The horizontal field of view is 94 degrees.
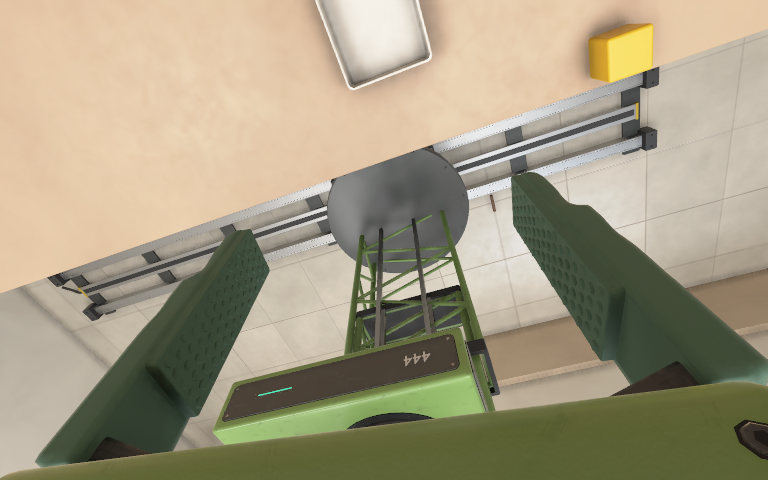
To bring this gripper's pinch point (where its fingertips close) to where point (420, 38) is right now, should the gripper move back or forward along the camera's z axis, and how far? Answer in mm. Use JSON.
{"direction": "forward", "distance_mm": 300}

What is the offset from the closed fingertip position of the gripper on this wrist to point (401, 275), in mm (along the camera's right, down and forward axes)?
(50, 104, 851)

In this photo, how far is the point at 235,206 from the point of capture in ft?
1.872

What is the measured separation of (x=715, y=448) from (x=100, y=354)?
2.592 meters

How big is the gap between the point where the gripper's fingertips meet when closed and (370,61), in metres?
0.386

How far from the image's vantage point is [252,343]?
1924 mm

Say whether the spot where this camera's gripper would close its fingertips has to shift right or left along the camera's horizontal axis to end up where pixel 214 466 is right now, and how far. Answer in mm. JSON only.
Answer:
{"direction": "left", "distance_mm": 21}

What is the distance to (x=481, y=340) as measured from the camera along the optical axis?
709 millimetres

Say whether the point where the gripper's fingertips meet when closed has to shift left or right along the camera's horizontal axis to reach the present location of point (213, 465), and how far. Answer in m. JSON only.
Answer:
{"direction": "left", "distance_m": 0.021}

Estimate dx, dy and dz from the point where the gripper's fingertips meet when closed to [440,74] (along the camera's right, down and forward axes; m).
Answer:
(0.076, -0.213, 0.324)

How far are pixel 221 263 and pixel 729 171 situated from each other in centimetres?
194.4

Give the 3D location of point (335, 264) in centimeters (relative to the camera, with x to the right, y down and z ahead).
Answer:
(-22.5, 11.4, 165.7)

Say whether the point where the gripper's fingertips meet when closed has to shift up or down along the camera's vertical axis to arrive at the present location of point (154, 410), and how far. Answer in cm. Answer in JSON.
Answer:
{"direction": "down", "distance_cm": 4.7}

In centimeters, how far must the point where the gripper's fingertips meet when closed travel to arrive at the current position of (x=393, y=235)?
106.2

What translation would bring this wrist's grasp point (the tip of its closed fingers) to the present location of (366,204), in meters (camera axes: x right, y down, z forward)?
(-0.058, -0.116, 1.068)

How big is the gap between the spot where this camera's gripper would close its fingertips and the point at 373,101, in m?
0.389

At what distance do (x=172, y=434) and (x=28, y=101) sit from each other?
638mm

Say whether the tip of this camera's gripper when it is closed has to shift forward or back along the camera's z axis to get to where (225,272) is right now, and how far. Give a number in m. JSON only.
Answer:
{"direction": "back", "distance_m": 0.023}

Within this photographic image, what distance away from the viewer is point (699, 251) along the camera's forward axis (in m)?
1.606

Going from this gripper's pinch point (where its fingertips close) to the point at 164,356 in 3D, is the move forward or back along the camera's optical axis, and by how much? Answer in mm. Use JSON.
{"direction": "back", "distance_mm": 56}
